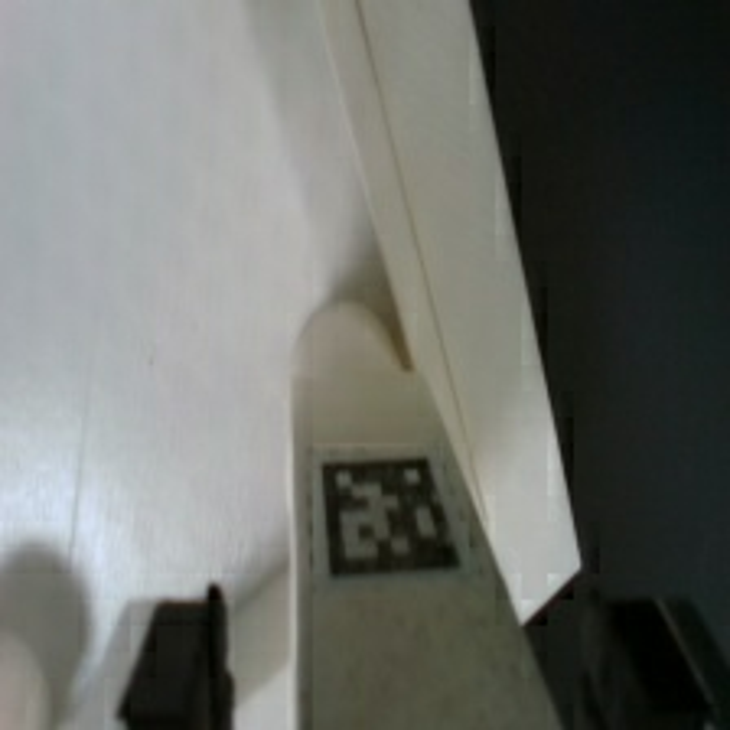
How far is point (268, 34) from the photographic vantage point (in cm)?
12.3

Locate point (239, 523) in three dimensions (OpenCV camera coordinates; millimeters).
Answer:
(-37, 26, 146)

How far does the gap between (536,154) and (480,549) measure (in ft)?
0.296

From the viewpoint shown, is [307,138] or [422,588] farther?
[307,138]

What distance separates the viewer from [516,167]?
14.1cm

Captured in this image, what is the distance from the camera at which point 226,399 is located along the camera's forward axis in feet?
0.455

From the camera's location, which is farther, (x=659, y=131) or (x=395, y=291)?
(x=659, y=131)

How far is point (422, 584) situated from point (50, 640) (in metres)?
0.127

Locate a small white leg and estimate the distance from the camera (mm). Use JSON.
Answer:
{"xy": [392, 490], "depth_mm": 86}

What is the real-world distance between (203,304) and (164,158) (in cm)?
2.2

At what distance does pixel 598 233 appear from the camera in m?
0.149

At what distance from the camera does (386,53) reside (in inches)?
4.10

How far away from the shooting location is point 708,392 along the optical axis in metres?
0.165

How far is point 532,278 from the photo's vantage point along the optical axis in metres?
0.149

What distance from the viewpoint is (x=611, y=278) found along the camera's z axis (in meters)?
0.152

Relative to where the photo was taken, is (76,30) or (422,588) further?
(76,30)

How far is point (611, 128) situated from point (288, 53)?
0.291ft

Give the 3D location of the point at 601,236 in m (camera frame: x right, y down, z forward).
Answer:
(0.067, -0.020, 0.149)
